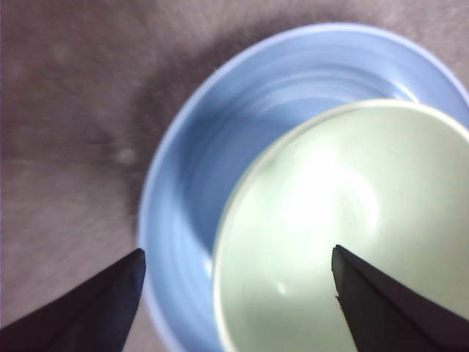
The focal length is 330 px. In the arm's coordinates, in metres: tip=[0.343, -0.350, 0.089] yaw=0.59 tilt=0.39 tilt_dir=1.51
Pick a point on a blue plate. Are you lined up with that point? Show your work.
Blue plate: at (308, 70)
Going straight down, the gripper lands at: (224, 234)
Offset right in the image ≈ 0.046 m
Offset up in the image ≈ 0.081 m
Image right, in the arm's axes = (cos(yaw), sin(yaw)) = (cos(0.59), sin(0.59)) = (0.831, 0.556)
Image up, in the arm's axes = (-sin(yaw), cos(yaw)) = (-0.556, 0.831)
Move = offset right × image right + offset up × image up = 0.046 × (0.831, 0.556) + 0.081 × (-0.556, 0.831) = (-0.007, 0.093) m
Goal = tip + move = (0.343, -0.350) + (-0.007, 0.093) = (0.336, -0.257) m
Length of the move = √((-0.007)² + 0.093²) = 0.093 m
Lined up (within 0.02 m)? 0.093 ≥ 0.02, so no
